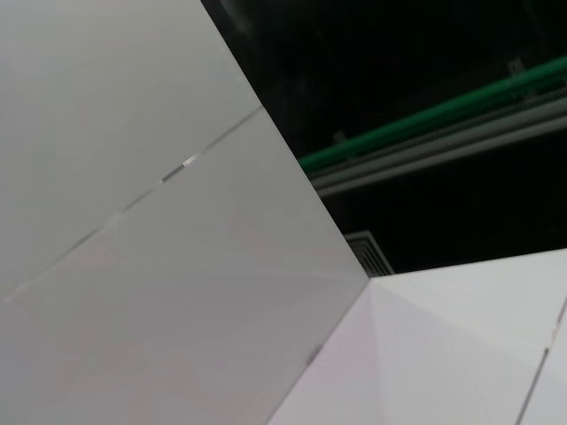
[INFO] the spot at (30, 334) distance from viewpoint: 641 mm
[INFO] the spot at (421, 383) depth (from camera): 718 mm
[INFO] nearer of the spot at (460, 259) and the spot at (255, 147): the spot at (255, 147)
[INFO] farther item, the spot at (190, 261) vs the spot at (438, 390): the spot at (190, 261)
